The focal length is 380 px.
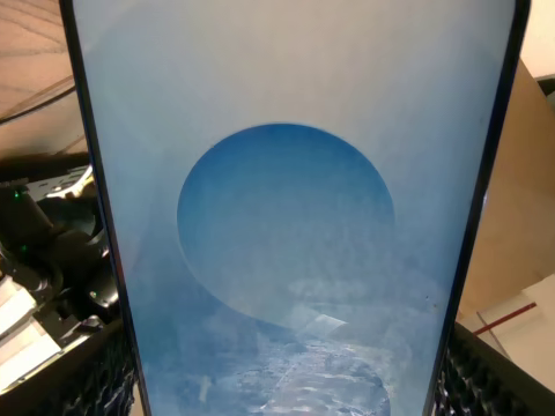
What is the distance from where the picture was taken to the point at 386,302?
0.085 m

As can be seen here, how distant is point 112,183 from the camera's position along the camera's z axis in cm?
7.7

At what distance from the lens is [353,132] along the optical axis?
0.072m

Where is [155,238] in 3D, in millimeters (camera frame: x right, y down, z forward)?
(-26, 7, 82)

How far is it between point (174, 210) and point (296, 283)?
0.031m

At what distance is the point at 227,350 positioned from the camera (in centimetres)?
9.2

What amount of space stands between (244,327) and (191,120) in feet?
0.161

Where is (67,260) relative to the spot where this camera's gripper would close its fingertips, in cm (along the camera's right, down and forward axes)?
(-23.8, 2.5, 33.2)

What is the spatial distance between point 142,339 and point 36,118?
405mm

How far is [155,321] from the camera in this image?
0.090 metres

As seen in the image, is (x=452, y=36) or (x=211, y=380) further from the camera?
(x=211, y=380)

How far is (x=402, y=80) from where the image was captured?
6.8cm

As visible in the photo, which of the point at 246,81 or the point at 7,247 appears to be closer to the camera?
the point at 246,81

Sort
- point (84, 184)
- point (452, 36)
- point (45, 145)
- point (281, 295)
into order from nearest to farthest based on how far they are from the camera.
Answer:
point (452, 36)
point (281, 295)
point (45, 145)
point (84, 184)

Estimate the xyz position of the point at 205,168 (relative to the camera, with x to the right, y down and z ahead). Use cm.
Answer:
(-1.4, -0.8, 7.6)

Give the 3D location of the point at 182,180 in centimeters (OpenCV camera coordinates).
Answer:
(-1.9, -0.6, 7.7)

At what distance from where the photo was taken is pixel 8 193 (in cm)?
44.4

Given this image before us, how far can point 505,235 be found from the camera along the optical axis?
2.787ft

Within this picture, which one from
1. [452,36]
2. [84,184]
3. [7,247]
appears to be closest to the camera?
[452,36]

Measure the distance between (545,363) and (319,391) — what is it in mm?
2973

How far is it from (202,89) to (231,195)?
21 millimetres

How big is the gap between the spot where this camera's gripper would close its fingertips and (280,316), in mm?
11

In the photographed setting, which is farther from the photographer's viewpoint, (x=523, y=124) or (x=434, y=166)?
(x=523, y=124)

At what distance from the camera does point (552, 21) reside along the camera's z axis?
2.059ft

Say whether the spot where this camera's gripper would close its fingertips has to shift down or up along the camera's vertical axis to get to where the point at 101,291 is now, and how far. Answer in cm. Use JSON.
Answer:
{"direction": "down", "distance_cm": 5.9}

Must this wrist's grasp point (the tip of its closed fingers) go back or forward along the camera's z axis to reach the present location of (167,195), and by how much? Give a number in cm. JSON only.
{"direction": "back", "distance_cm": 1.7}
